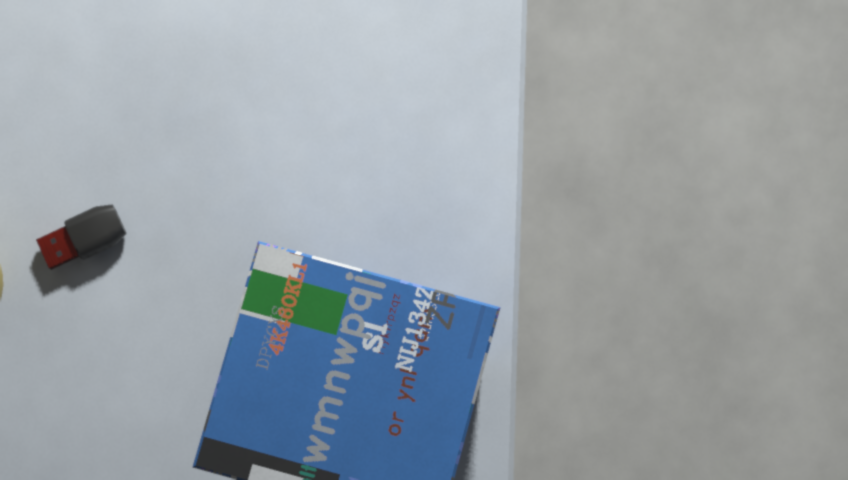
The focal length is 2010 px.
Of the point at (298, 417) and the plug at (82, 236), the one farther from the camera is the plug at (82, 236).
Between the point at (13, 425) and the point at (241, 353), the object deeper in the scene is the point at (13, 425).
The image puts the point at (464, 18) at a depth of 0.753m.
